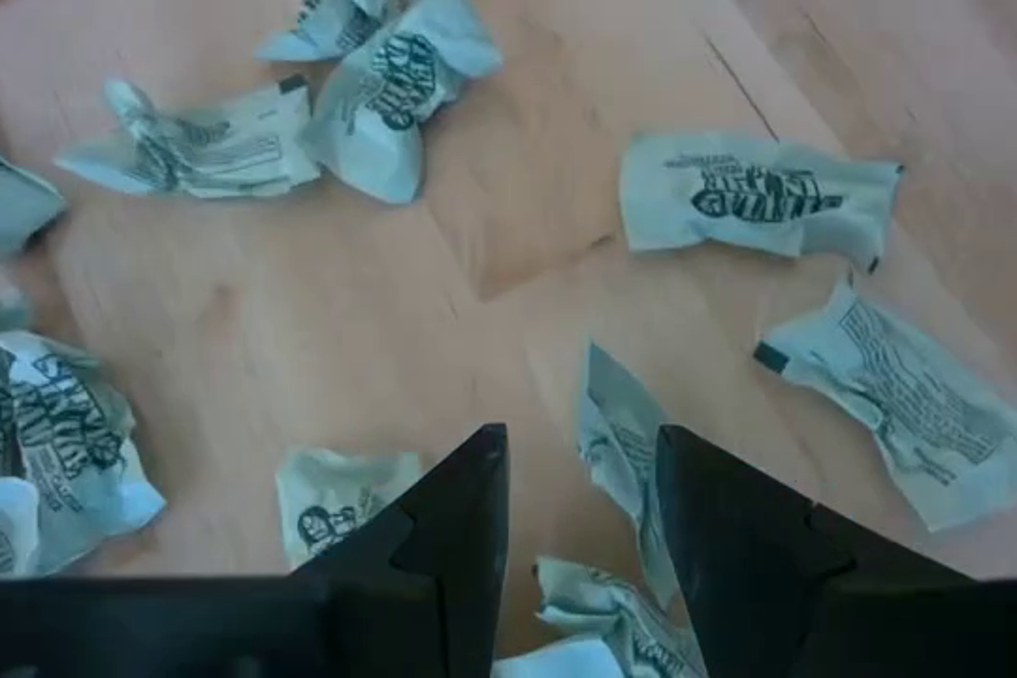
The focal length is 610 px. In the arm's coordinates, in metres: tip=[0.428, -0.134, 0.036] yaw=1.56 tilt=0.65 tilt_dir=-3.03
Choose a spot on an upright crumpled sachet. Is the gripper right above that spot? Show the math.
Upright crumpled sachet: at (616, 443)
Where the gripper would land: (586, 458)
Gap right in the image: about 0.006 m
Gap up in the image: about 0.002 m
Image right, in the arm's axes = (cos(yaw), sin(yaw)) = (cos(1.56), sin(1.56)) = (0.011, 1.000)
Image up, in the arm's axes = (-sin(yaw), cos(yaw)) = (-1.000, 0.011)
Move = gap right * image right + gap up * image up = 0.006 * (0.011, 1.000) + 0.002 * (-1.000, 0.011) = (-0.002, 0.006) m
New position = tip + move = (0.428, -0.134) + (-0.002, 0.006) = (0.426, -0.128) m
Length of the move = sqrt((-0.002)^2 + 0.006^2) = 0.006 m
Lined up (within 0.02 m)? 0.006 < 0.02, so yes
